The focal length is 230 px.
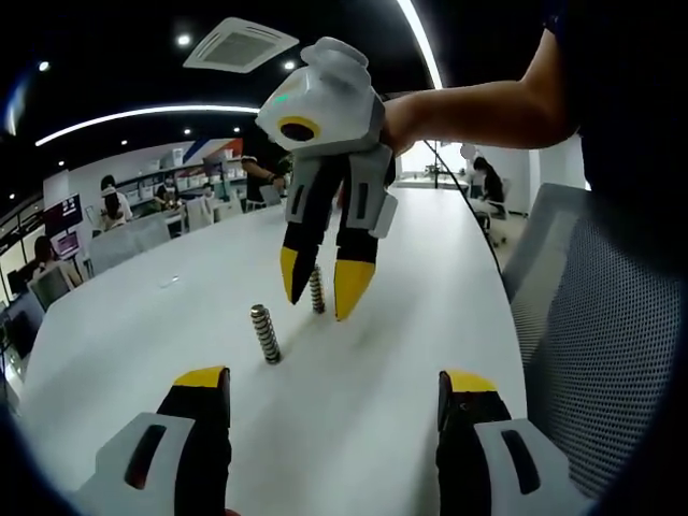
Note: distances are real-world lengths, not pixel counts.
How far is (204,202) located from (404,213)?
8.333ft

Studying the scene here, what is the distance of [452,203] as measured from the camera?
0.981 metres

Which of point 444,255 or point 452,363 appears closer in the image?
point 452,363

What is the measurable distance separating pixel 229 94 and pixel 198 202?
8.124ft

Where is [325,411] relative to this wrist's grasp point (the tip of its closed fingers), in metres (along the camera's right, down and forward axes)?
(-0.014, 0.045, 0.025)

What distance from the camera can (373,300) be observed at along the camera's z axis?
276 mm

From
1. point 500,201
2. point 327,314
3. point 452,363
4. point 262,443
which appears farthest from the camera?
point 500,201

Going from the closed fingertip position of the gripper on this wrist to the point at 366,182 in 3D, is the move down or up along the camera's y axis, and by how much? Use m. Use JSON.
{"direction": "up", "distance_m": 0.119}

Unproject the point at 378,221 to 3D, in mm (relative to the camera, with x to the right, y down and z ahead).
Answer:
(27, -31, 154)

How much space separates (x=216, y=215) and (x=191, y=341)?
2.956 meters

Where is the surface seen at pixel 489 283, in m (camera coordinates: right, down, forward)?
(0.218, 0.024, 0.278)

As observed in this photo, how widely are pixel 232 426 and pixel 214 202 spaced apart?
325.7cm

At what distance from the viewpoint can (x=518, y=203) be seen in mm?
3624

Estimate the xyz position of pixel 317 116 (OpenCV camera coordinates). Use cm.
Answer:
(-1.3, -9.1, 11.6)

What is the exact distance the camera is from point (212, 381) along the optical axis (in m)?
0.087

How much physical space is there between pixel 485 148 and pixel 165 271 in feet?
17.518

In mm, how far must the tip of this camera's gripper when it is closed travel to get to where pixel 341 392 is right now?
55

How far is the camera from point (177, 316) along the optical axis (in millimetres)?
266

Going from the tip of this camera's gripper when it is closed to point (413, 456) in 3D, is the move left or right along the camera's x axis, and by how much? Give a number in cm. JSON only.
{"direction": "right", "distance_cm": 4.2}

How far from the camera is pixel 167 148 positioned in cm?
326.9

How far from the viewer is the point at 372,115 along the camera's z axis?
0.431 ft

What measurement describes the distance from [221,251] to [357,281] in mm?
520

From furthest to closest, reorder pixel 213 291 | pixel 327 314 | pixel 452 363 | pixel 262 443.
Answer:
pixel 213 291 → pixel 327 314 → pixel 452 363 → pixel 262 443

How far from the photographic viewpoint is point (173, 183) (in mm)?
3574

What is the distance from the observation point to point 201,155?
3855 millimetres

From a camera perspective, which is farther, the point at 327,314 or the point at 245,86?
the point at 245,86
